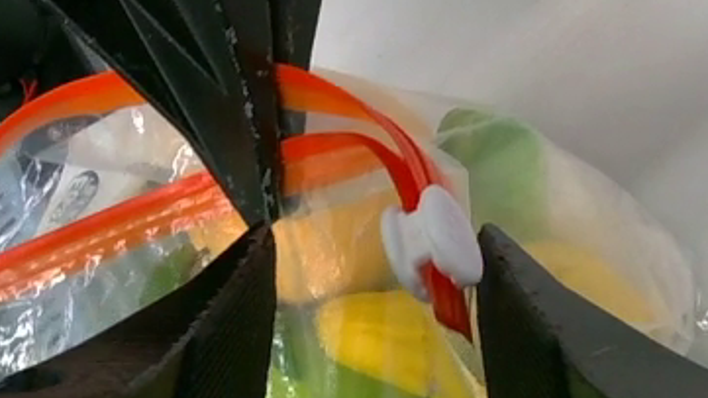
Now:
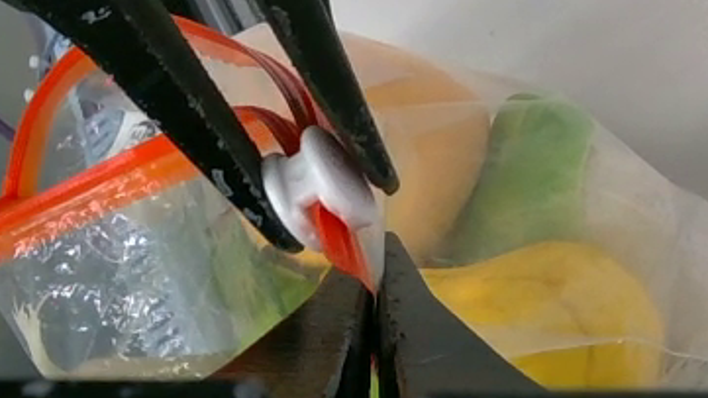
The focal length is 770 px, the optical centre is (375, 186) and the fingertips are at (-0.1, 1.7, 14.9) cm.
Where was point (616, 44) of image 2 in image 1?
[498, 59]
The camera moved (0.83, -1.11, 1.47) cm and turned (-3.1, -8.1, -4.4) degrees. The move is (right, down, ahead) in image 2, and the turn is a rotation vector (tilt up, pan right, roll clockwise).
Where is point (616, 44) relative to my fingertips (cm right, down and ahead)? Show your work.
In image 1: (498, 59)
Lens distortion: small, but the point shifts too little to triangulate reliably
Depth by eye ≈ 35.3 cm
Right of the camera = (x − centre x) × depth / focal length = (616 − 375) × 35.3 / 770 = 11.0 cm
Down from the camera = (y − centre y) × depth / focal length = (44 − 186) × 35.3 / 770 = -6.5 cm
From the fingertips = (right, down, depth) − fingertips = (11.0, -6.5, 35.3) − (-0.1, 1.7, 14.9) = (11.1, -8.2, 20.4) cm
Would closing now pinch that exact spot? no
